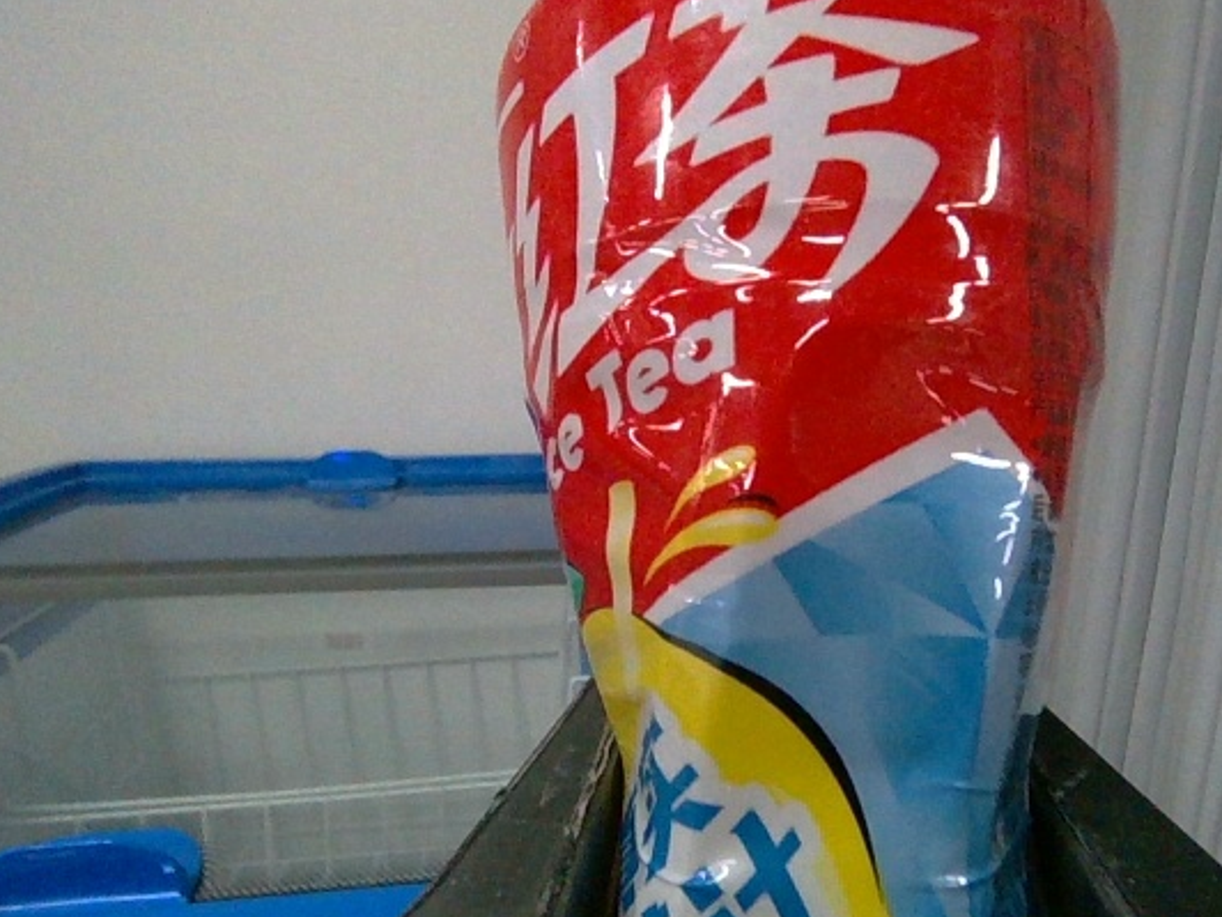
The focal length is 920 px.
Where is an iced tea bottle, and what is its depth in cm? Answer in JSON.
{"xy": [823, 382], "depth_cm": 6.6}
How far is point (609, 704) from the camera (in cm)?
7.7
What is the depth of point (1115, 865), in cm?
6.8
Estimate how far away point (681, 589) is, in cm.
6.8
